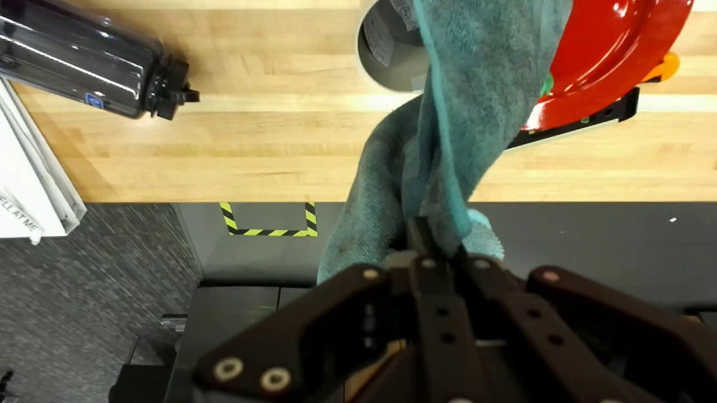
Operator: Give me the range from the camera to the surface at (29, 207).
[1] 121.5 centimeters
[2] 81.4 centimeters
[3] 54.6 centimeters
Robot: 3
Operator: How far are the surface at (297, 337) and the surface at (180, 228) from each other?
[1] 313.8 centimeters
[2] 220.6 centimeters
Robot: 2
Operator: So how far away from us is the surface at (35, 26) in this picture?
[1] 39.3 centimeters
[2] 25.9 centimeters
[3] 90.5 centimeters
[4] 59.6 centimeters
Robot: 1
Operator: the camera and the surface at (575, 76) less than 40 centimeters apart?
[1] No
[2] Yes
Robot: 1
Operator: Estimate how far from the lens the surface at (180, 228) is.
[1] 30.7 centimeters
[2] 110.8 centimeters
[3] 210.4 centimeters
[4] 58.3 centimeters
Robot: 3
